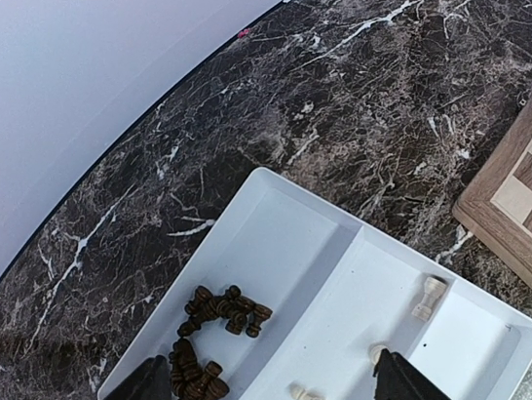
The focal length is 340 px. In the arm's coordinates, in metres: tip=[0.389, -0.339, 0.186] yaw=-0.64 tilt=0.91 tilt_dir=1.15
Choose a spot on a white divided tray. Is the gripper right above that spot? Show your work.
White divided tray: pixel (342, 284)
Where the gripper would land: (333, 358)
Error right in the picture ≈ 0.011 m
Error up in the picture ≈ 0.059 m
Picture right, in the arm's axes = (cos(yaw), sin(yaw)) = (cos(-0.64), sin(-0.64)) = (0.802, -0.597)
Picture up, in the arm's axes = (-sin(yaw), cos(yaw)) = (0.597, 0.802)
Move = error right × picture right + error up × picture up = 0.011 × (0.802, -0.597) + 0.059 × (0.597, 0.802) = (0.044, 0.041) m
New position = tip + move = (0.389, -0.339) + (0.044, 0.041) = (0.433, -0.298) m
Length of the move = √(0.044² + 0.041²) = 0.060 m
Lined up (within 0.02 m)? 0.060 ≥ 0.02, so no
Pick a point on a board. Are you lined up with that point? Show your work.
Board: pixel (523, 203)
Where the gripper would land: (333, 358)
Error right in the picture ≈ 0.168 m
Error up in the picture ≈ 0.094 m
Picture right, in the arm's axes = (cos(yaw), sin(yaw)) = (cos(-0.64), sin(-0.64)) = (0.802, -0.597)
Picture up, in the arm's axes = (-sin(yaw), cos(yaw)) = (0.597, 0.802)
Move = error right × picture right + error up × picture up = 0.168 × (0.802, -0.597) + 0.094 × (0.597, 0.802) = (0.191, -0.025) m
New position = tip + move = (0.389, -0.339) + (0.191, -0.025) = (0.580, -0.364) m
Length of the move = √(0.191² + (-0.025)²) = 0.193 m
Lined up (within 0.02 m)? 0.193 ≥ 0.02, so no
